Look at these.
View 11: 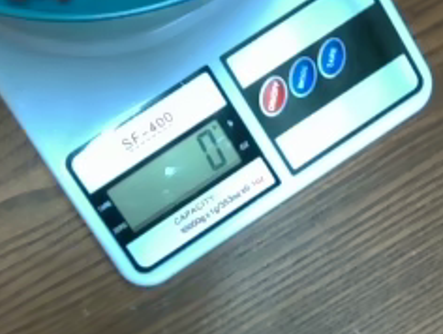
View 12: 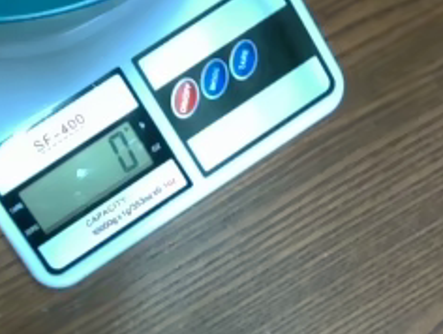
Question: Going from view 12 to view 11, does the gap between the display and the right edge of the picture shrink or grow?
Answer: Shrink.

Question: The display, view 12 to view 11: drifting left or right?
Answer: Right.

